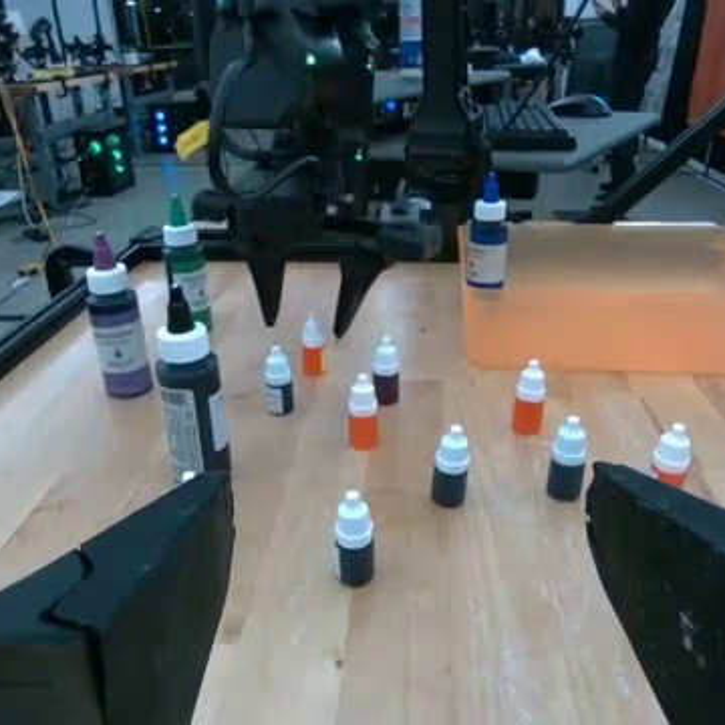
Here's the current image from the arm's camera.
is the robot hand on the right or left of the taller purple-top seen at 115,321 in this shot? right
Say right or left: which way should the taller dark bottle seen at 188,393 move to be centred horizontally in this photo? right
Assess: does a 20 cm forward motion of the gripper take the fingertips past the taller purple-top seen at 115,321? No
